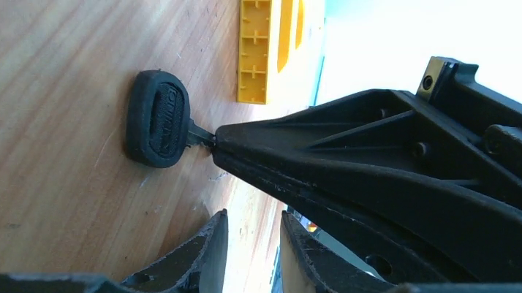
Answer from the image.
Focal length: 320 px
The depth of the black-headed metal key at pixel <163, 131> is 8.9 centimetres.
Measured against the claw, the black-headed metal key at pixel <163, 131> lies left.
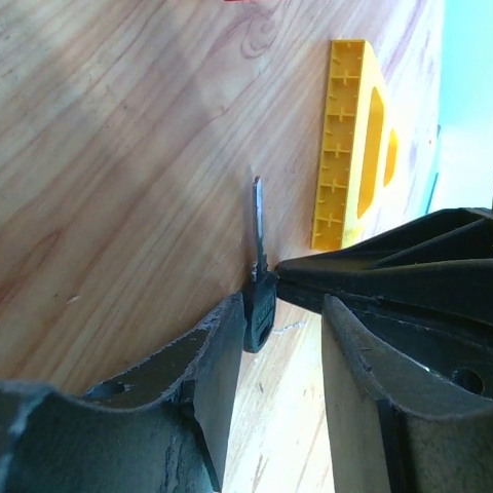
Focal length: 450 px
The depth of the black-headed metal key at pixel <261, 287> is 16.3 centimetres.
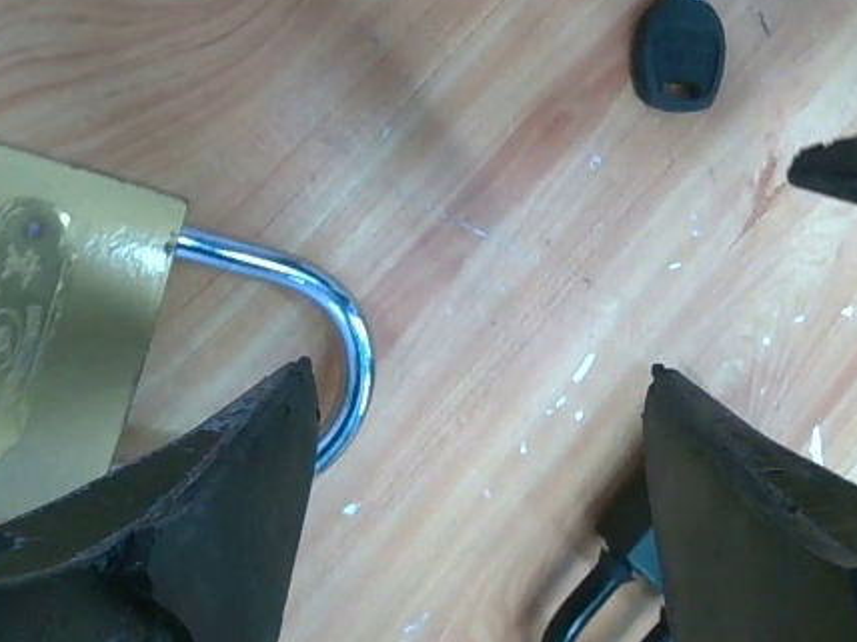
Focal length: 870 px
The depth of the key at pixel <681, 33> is 21.6 centimetres.
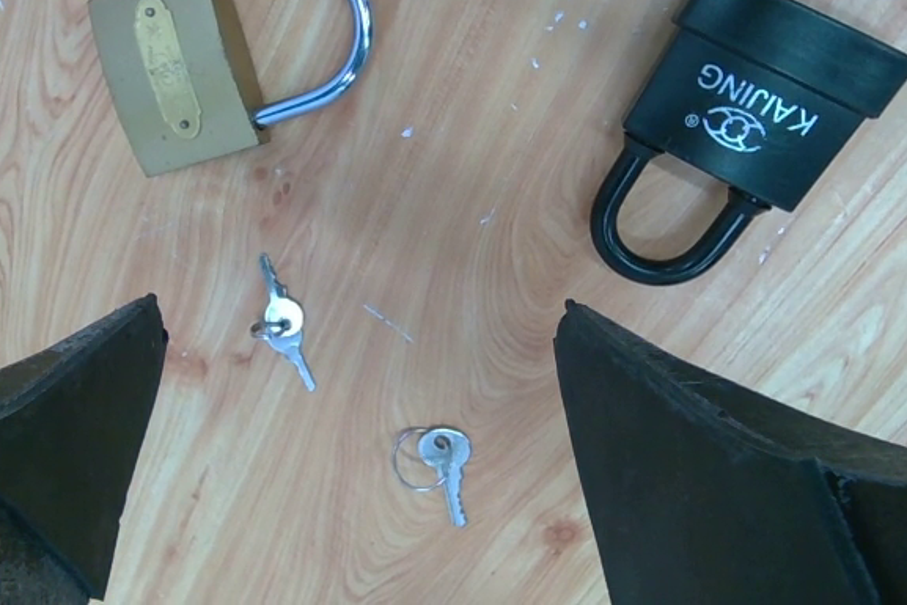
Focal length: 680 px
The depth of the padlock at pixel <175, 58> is 23.4 centimetres.
